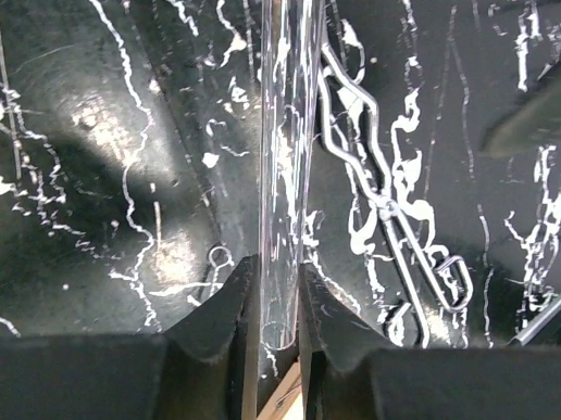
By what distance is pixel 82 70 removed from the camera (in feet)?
0.49

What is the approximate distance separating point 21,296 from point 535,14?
12.87 inches

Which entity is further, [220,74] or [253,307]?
[220,74]

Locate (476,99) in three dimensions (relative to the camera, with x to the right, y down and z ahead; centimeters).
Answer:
(12.2, -6.9, 26.1)

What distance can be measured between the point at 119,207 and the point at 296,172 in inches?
2.94

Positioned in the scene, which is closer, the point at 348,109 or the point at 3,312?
the point at 3,312

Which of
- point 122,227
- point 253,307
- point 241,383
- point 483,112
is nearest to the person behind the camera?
point 241,383

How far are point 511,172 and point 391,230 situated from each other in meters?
0.12

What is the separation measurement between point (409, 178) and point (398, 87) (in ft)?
0.17

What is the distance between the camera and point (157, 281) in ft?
0.59

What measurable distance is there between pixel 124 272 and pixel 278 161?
0.08 metres

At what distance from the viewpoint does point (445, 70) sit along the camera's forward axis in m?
0.24

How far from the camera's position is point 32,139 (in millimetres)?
146

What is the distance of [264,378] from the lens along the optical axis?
0.22m

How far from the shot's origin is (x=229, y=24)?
0.564 feet

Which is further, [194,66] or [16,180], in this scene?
[194,66]

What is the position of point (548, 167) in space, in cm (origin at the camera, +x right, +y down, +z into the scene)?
(20.8, -3.3, 32.4)

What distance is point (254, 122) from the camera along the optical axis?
7.38 inches

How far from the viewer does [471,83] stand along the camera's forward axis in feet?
0.84

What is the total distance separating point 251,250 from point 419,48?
0.14 m

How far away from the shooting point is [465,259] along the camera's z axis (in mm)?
293

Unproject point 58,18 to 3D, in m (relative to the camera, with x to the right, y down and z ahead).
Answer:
(-0.074, -0.064, 0.142)

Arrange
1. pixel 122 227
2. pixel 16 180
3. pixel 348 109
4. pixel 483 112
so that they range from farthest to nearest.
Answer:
pixel 483 112, pixel 348 109, pixel 122 227, pixel 16 180
